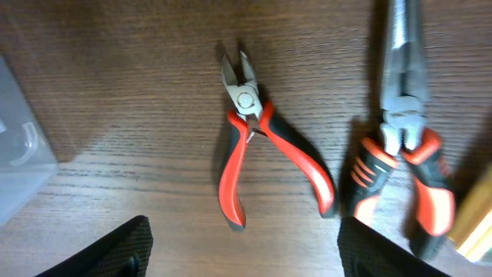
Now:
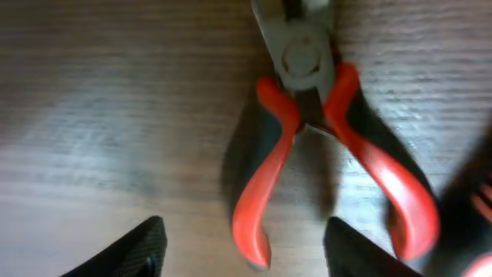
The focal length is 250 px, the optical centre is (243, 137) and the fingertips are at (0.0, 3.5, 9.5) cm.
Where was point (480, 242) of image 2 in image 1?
[356, 195]
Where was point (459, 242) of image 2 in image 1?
[349, 198]
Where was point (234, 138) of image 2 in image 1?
[218, 142]
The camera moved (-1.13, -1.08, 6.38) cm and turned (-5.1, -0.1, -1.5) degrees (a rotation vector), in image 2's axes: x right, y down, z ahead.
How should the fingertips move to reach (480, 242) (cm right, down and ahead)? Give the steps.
In image 1: (356, 195)
Lens distortion: small
With the camera's turn undone = (356, 195) rotated by (5.1, 0.1, 1.5) degrees = (353, 175)
Parallax in x = 353 − 480 = -127 px
Pixels from centre = 353 − 243 = 110 px
Depth = (focal length × move right − pixels from centre × move ahead) ÷ parallax = (250 × (-1.13) − 110 × 6.38) ÷ (-127) = (-282.5 − 701.8) ÷ (-127) = -984.3 ÷ (-127) = 7.8 cm
Right of the camera = (x − centre x) × depth ÷ focal length = (480 − 243) × 7.8 ÷ 250 = 7.4 cm
Down from the camera = (y − centre y) × depth ÷ focal length = (242 − 137) × 7.8 ÷ 250 = 3.3 cm
Offset = (right, down, depth) − fingertips = (7.4, 3.3, 7.8) − (0.0, 3.5, 9.5) = (7.4, -0.2, -1.7) cm
Would the fingertips close on that exact spot? no
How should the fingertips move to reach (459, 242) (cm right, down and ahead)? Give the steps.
In image 1: (349, 198)
Lens distortion: small
With the camera's turn undone = (349, 198) rotated by (5.1, 0.1, 1.5) degrees = (346, 178)
Parallax in x = 346 − 459 = -113 px
Pixels from centre = 346 − 243 = 103 px
Depth = (focal length × move right − pixels from centre × move ahead) ÷ parallax = (250 × (-1.13) − 103 × 6.38) ÷ (-113) = (-282.5 − 657.14) ÷ (-113) = -939.64 ÷ (-113) = 8.3 cm
Right of the camera = (x − centre x) × depth ÷ focal length = (459 − 243) × 8.3 ÷ 250 = 7.2 cm
Down from the camera = (y − centre y) × depth ÷ focal length = (242 − 137) × 8.3 ÷ 250 = 3.5 cm
Offset = (right, down, depth) − fingertips = (7.2, 3.5, 8.3) − (0.0, 3.5, 9.5) = (7.2, 0.0, -1.2) cm
Would the fingertips close on that exact spot? no
